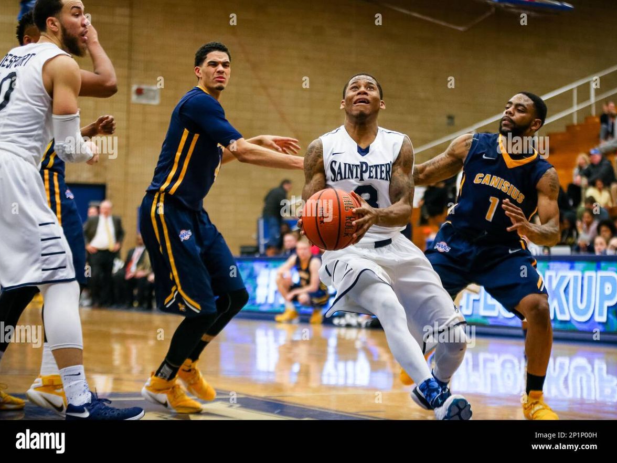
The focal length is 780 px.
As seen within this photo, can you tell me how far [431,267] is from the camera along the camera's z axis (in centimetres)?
476

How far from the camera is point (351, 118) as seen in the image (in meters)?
4.83

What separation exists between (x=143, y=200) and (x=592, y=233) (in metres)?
8.70

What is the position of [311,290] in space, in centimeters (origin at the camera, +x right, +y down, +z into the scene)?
(6, 97, 1288)

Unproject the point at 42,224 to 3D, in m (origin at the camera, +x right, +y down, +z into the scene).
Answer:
(-1.34, -0.03, 3.93)

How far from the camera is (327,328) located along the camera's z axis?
40.0ft

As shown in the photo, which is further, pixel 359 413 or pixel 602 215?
pixel 602 215

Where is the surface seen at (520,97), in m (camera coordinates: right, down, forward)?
(1.46, -0.93, 5.40)

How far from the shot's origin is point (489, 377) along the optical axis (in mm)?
6868

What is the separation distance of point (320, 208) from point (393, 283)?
0.72m

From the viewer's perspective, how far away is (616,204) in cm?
1287

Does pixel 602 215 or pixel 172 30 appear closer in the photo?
pixel 602 215

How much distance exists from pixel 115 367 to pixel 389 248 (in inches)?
130

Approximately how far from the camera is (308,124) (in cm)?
1895

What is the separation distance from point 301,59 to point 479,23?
194 inches

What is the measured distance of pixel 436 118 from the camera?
20118 mm

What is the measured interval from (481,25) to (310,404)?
16990 mm

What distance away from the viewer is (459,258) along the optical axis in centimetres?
535

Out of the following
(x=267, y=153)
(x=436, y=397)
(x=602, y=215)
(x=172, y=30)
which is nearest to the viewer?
(x=436, y=397)

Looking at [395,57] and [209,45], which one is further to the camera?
[395,57]

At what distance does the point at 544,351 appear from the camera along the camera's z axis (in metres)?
4.94

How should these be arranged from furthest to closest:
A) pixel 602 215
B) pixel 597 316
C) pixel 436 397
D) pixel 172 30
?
pixel 172 30
pixel 602 215
pixel 597 316
pixel 436 397

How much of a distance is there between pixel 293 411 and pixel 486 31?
57.0 feet
